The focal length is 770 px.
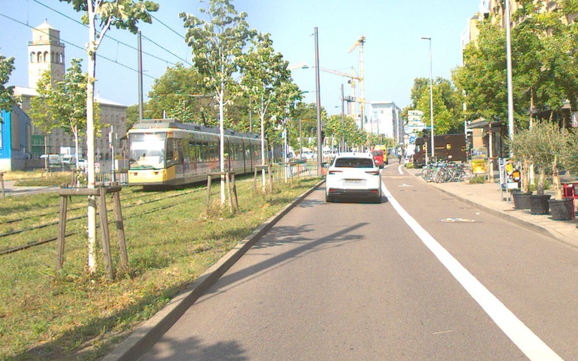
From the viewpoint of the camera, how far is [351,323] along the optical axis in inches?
279

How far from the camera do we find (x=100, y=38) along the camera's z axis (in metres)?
9.14

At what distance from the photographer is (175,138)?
129 feet

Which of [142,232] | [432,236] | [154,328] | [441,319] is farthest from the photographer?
[142,232]

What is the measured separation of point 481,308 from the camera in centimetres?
770

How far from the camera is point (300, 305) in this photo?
7970 millimetres

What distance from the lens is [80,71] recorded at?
39276 millimetres

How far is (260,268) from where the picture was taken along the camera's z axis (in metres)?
10.6

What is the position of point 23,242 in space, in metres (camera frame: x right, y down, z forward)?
(-5.07, 1.12, 15.31)

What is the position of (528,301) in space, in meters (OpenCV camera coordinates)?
(2.56, 1.24, 8.06)

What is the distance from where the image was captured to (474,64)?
35347mm

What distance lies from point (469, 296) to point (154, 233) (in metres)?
9.68

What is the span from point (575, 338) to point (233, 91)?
1394cm

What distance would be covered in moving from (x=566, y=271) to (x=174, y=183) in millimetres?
30607

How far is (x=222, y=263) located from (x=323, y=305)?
106 inches

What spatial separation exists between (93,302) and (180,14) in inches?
471

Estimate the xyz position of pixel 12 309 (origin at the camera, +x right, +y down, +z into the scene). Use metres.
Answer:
(-2.73, 1.22, 7.92)

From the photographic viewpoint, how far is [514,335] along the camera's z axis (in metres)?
6.48

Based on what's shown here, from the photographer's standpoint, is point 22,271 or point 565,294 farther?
point 22,271

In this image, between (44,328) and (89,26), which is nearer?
(44,328)

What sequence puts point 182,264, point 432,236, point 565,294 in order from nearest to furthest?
point 565,294, point 182,264, point 432,236

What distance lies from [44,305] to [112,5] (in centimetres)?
314

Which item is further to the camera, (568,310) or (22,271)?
(22,271)
